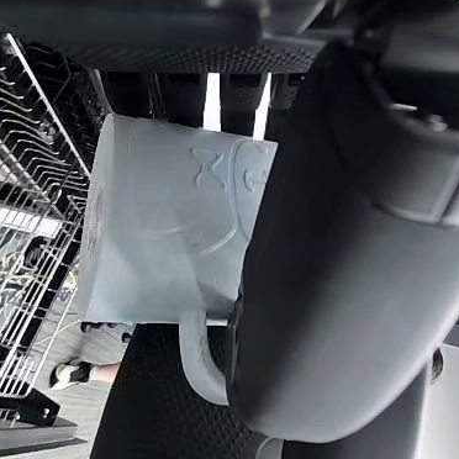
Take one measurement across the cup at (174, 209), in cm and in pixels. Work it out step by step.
Physical size ~ 6.1 cm
Opposite edges: (154, 322), (190, 128)
Apparent size = sqrt((190 - 154)**2 + (322 - 128)**2) = 197 px
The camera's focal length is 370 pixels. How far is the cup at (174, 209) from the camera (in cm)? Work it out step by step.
Distance from the camera = focal length * physical size / apparent size = 370 * 6.1 / 197 = 11.5 cm
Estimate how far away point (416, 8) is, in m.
0.048
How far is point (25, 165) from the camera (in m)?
0.597
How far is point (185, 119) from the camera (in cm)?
13.0
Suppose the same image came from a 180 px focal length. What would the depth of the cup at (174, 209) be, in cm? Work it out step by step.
Distance from the camera = focal length * physical size / apparent size = 180 * 6.1 / 197 = 5.6 cm
